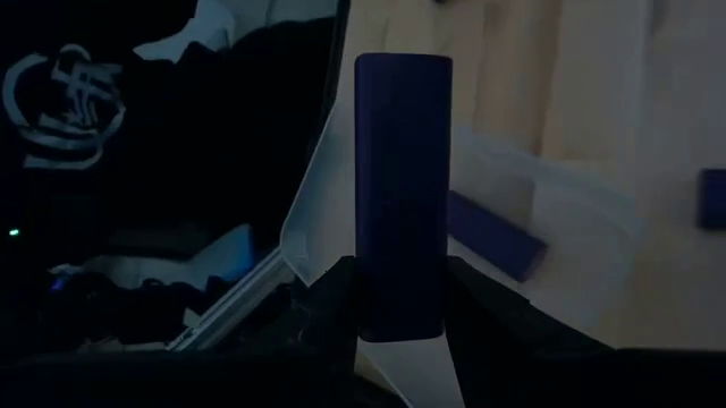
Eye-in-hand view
**Question:** For my depth test, please say which of the surface at (687, 231) and the purple block seen at (403, 193) is the farther object.
**Answer:** The surface at (687, 231).

**Question:** Depth to the surface at (709, 290), please.
**Answer:** Around 0.155 metres.

**Question:** How far into the scene is the surface at (568, 59), counting from the camera?
**Answer:** Around 0.209 metres.

**Question:** Looking at this photo, is the surface at (258, 304) or the surface at (556, 252) farther from where the picture was taken?
**Answer:** The surface at (258, 304).

